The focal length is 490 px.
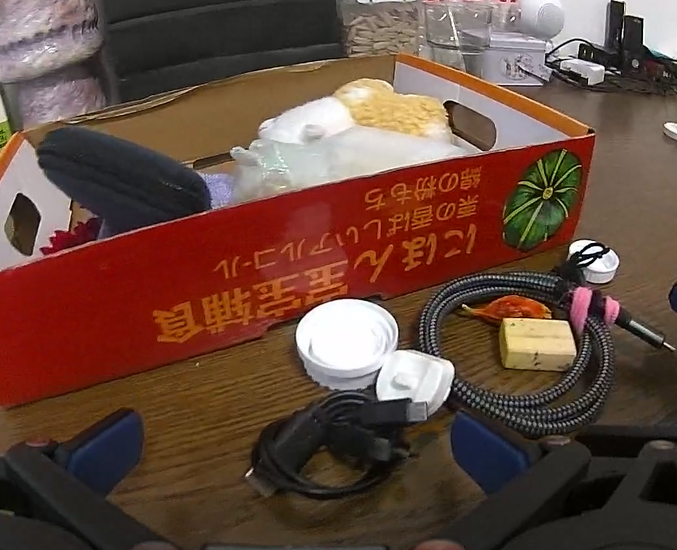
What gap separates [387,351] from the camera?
0.19 metres

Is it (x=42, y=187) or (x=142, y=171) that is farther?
(x=42, y=187)

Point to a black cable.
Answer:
(323, 443)

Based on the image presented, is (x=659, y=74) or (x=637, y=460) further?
(x=659, y=74)

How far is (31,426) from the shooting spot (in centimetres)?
17.5

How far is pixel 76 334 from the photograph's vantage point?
174 millimetres

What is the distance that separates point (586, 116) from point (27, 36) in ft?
2.02

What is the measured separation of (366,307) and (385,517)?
3.54 inches

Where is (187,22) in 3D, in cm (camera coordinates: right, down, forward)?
(-15.8, -27.5, 46.0)

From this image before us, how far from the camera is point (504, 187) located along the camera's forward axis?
0.22 metres

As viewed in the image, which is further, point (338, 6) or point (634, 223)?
point (338, 6)

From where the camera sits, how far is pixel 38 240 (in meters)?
0.25

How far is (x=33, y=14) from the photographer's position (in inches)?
15.11

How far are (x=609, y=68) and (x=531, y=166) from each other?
0.67 metres

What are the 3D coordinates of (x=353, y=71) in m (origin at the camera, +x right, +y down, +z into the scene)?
(0.015, -0.174, 0.393)

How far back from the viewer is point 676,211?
0.31 meters

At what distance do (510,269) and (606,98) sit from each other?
474 millimetres

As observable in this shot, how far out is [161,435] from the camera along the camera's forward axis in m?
0.17
